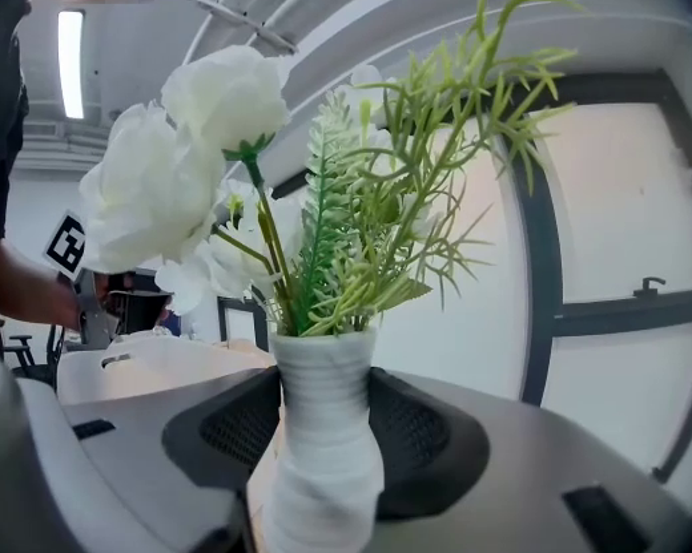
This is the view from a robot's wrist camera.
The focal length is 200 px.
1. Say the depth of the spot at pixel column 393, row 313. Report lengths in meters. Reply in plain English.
Seen from the camera, the spot at pixel column 393, row 313 lies at a depth of 0.893 meters.
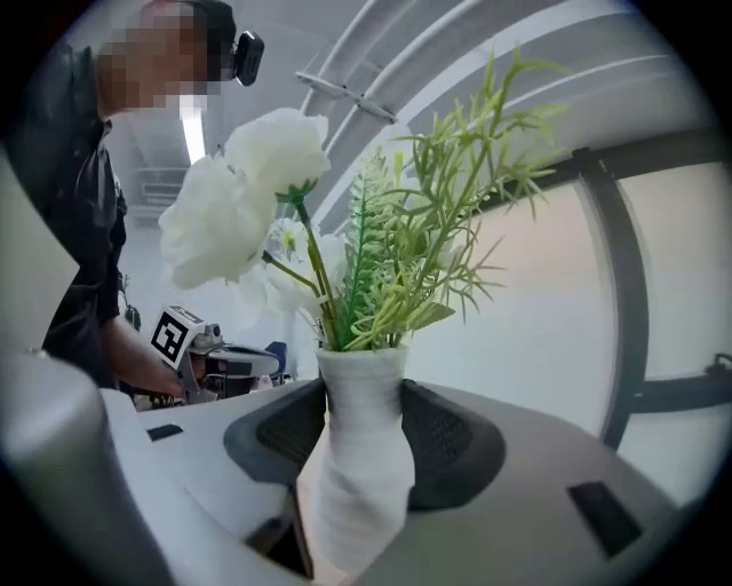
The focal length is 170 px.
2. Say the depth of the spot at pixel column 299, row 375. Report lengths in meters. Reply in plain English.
Seen from the camera, the spot at pixel column 299, row 375 lies at a depth of 2.170 meters.
